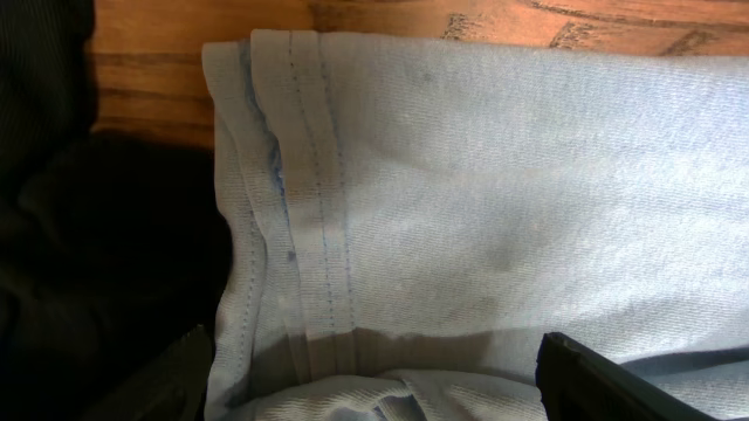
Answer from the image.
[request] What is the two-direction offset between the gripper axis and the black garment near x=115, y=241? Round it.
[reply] 6 cm to the left, 3 cm up
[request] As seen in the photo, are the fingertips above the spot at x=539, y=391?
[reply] yes
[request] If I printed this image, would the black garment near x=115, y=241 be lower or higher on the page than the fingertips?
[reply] higher
